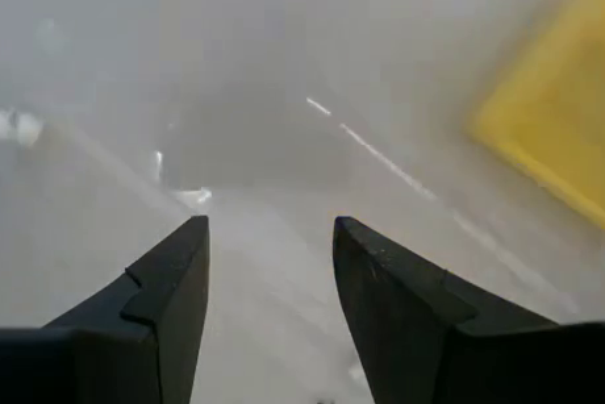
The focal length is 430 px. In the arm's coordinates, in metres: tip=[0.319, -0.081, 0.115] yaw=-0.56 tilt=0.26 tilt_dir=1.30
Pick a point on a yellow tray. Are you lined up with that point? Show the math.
Yellow tray: pixel (568, 117)
Where the gripper would land: (278, 179)
Gap right in the image: about 0.152 m
Gap up in the image: about 0.033 m
Image right, in the arm's axes = (cos(yaw), sin(yaw)) = (cos(-0.56), sin(-0.56)) = (0.847, -0.531)
Image up, in the arm's axes = (-sin(yaw), cos(yaw)) = (0.531, 0.847)
Move = gap right * image right + gap up * image up = 0.152 * (0.847, -0.531) + 0.033 * (0.531, 0.847) = (0.146, -0.053) m
Goal = tip + move = (0.319, -0.081) + (0.146, -0.053) = (0.465, -0.134) m
Length of the move = sqrt(0.146^2 + (-0.053)^2) = 0.155 m
Lined up (within 0.02 m)? 0.155 >= 0.02, so no
